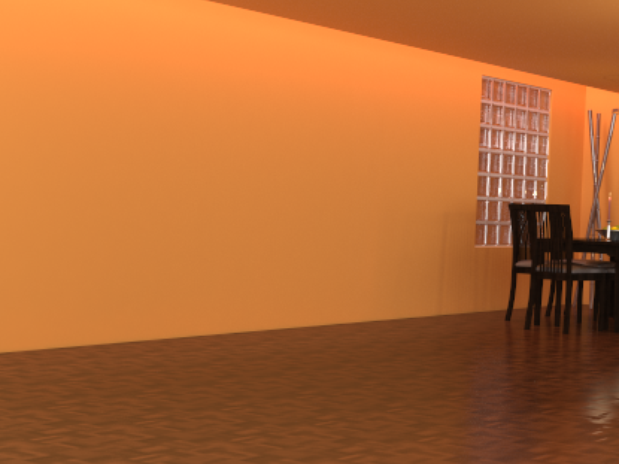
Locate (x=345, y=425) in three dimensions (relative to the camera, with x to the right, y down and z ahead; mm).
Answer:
(123, 655, 4486)

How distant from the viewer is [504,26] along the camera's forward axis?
6857 mm

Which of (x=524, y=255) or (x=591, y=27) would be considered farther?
(x=524, y=255)

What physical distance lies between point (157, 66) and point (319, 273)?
70.9 inches

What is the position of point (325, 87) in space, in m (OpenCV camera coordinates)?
(0.10, -0.88, 8.03)

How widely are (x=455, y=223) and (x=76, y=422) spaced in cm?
520

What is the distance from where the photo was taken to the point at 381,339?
7.38 meters

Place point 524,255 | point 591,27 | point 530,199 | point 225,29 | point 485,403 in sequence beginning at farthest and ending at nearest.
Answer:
point 530,199, point 524,255, point 225,29, point 591,27, point 485,403

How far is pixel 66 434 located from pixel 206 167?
3207 millimetres

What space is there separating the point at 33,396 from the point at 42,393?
0.27ft

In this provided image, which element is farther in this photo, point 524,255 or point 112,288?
point 524,255

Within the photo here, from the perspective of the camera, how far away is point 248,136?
24.6ft

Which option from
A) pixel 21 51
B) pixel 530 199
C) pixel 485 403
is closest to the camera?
pixel 485 403

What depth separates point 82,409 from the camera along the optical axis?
4690 mm

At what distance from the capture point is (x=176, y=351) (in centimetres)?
651

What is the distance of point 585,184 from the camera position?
10.8 meters

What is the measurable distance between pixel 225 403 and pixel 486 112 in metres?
5.14

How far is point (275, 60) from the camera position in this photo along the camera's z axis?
7645mm

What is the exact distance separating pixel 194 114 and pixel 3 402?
2684 mm

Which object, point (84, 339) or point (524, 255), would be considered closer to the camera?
point (84, 339)

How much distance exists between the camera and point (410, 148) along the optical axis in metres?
8.78

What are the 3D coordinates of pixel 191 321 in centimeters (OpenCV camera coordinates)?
(-62, 48, 721)

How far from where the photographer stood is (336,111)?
8121 mm
